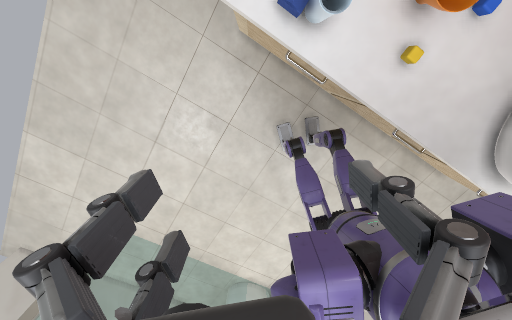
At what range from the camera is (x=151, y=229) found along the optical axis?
1.899 m

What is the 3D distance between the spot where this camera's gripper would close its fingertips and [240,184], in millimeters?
1593

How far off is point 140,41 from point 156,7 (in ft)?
0.711

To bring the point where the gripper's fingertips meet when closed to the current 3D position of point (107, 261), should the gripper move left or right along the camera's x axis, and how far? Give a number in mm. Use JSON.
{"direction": "left", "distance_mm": 67}

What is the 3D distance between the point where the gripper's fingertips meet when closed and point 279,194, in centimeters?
165.9

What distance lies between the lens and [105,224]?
9.7 centimetres

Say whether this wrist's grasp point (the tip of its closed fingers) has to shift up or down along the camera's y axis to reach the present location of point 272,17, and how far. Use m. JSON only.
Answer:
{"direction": "up", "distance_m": 0.375}

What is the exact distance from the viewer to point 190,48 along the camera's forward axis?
1.323 m

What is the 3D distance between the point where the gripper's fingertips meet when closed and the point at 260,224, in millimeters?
1838

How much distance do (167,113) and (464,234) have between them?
1607mm

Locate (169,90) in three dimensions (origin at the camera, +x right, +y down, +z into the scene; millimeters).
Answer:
(-579, -465, 1421)

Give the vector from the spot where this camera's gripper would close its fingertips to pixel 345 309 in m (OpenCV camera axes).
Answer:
(0.152, 0.233, 0.213)

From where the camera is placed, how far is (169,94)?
1432 mm

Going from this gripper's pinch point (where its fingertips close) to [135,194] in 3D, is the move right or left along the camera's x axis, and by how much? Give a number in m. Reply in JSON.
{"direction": "left", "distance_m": 0.070}

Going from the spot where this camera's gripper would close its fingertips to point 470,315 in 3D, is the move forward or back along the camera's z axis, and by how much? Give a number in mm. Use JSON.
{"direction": "forward", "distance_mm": 119}

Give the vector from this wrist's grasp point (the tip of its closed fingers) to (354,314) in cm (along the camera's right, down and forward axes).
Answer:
(16.8, 24.2, 21.4)

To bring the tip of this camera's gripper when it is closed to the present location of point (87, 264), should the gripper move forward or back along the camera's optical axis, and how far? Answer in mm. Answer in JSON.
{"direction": "back", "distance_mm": 66}

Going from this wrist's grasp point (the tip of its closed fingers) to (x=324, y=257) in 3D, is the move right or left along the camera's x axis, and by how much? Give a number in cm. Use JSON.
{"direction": "right", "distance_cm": 12.9}

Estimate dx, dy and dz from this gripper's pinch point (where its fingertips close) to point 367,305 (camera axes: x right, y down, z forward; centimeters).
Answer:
(21.7, 26.1, 26.3)

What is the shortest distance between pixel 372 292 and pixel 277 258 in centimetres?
181.3
